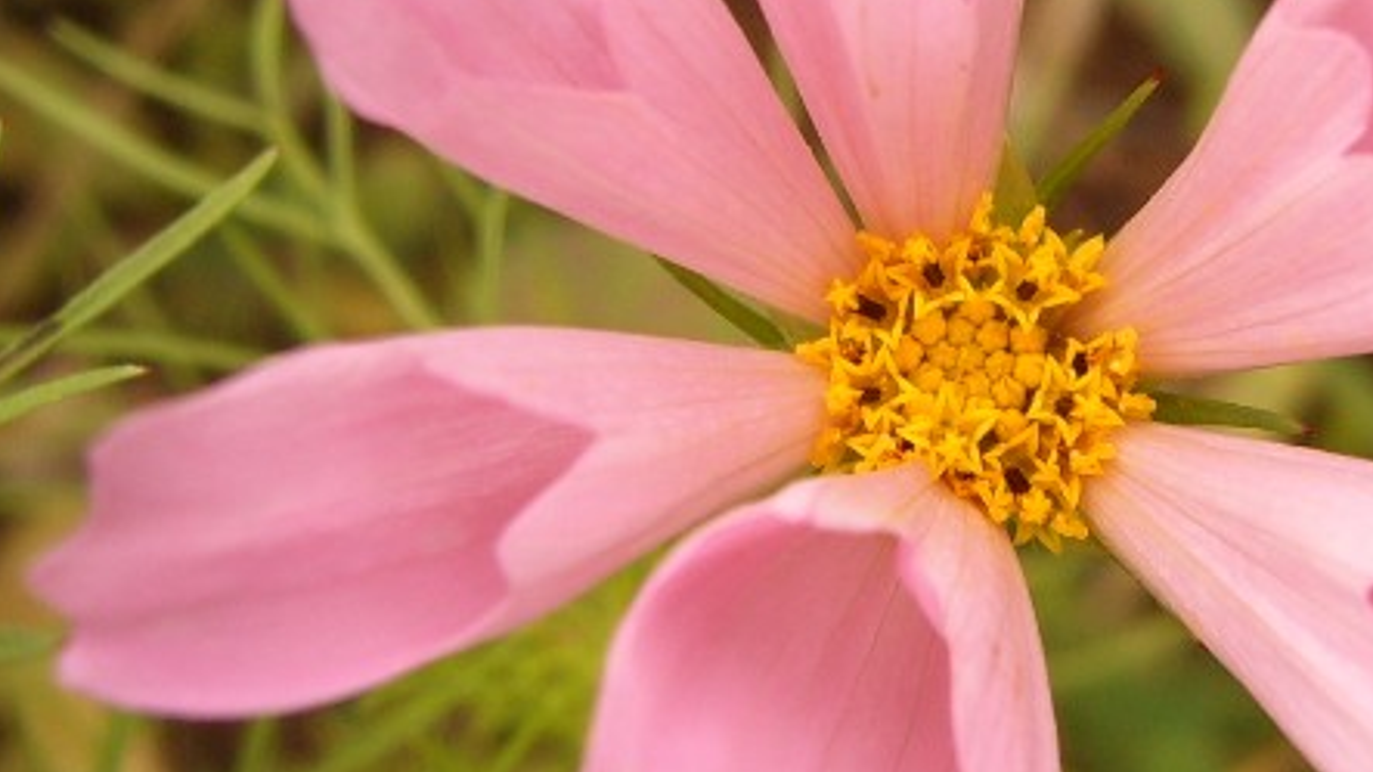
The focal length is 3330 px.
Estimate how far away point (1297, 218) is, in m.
0.13
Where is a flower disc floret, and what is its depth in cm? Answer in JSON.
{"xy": [977, 370], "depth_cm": 13.9}
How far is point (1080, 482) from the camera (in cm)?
13.7
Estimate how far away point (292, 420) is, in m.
0.12
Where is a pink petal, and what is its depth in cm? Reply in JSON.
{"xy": [398, 503], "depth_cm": 12.5}
